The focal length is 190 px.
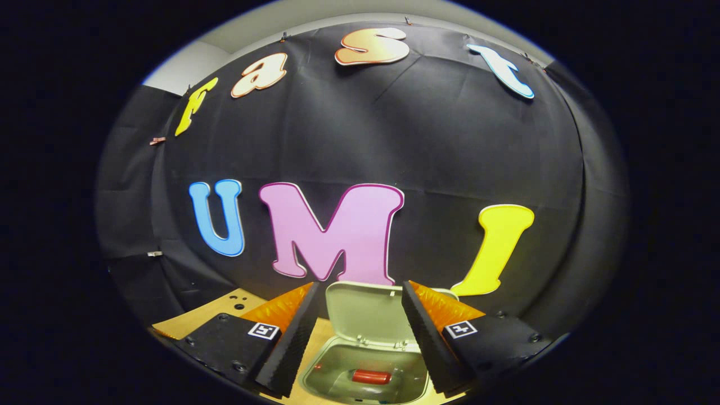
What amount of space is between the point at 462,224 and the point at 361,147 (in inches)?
10.40

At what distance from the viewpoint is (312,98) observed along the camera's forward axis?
1.095 feet

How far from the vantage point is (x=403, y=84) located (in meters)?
0.285

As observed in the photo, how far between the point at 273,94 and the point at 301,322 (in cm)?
54.0

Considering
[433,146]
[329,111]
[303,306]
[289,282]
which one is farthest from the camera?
[289,282]

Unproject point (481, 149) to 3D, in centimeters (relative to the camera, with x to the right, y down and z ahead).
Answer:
(23.8, -13.3, 27.7)

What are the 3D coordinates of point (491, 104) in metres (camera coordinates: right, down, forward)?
(0.286, -0.259, 0.247)

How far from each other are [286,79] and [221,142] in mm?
291

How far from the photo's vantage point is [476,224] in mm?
311

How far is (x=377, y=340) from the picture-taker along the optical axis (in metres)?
0.223

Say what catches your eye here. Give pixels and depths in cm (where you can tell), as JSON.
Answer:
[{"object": "lid", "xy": [365, 312], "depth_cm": 20.8}, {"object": "green desktop bin", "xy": [365, 365]}]

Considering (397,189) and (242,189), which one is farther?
(242,189)

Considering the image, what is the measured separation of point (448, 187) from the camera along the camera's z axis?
309 mm

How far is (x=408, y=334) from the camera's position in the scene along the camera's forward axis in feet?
0.680

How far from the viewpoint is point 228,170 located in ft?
1.352

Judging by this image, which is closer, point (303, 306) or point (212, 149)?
point (303, 306)

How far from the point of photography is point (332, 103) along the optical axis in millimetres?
328

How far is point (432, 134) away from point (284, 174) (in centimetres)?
32.7
